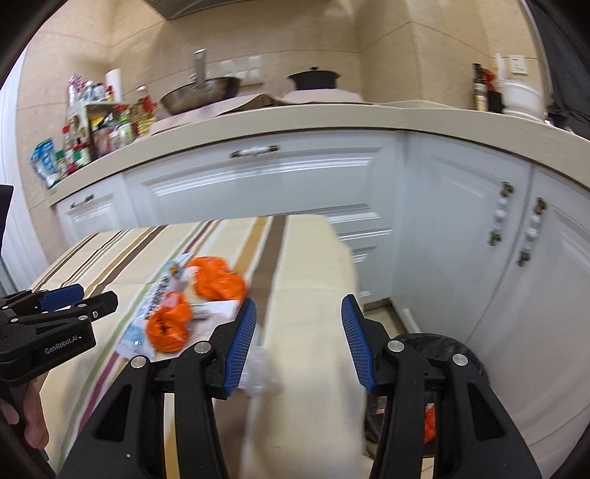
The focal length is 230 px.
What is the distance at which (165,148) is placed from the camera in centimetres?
45.5

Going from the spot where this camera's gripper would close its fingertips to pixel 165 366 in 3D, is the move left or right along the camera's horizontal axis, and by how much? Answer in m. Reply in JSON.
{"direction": "left", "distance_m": 0.052}

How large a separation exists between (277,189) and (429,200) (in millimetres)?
403

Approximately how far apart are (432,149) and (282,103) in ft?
1.302

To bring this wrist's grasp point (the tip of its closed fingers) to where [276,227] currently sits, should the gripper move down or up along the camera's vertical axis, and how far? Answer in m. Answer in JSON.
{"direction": "up", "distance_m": 0.072}

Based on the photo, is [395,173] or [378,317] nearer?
[395,173]

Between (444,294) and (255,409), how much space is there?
54.5 centimetres

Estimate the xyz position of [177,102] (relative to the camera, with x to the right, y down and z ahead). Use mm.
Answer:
(-407, -490, 570)

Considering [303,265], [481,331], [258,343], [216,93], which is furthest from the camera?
[216,93]

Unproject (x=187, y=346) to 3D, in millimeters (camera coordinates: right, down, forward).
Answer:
(-106, 94, 183)

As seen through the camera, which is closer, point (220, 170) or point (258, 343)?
point (258, 343)

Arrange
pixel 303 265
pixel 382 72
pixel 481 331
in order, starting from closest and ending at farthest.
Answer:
pixel 303 265
pixel 481 331
pixel 382 72

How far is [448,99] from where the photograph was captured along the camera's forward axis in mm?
529

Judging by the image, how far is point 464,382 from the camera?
4.9cm

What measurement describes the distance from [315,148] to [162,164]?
404 millimetres

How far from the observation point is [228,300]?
20.9 cm

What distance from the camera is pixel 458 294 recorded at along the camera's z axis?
43.4 centimetres

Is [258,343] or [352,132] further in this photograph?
[352,132]

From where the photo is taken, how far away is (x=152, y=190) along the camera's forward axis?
0.522 m

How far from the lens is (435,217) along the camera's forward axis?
1.641 ft

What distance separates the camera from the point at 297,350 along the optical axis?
17.9cm

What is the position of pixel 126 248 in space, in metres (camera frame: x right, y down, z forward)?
(-0.372, 0.001, 0.388)

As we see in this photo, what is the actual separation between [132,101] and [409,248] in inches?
56.84

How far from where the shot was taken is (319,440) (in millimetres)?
109

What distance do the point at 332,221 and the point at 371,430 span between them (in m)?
0.537

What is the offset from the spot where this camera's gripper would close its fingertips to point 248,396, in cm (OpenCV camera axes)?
(-3.9, 7.6, 1.3)

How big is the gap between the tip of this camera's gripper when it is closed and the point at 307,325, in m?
0.081
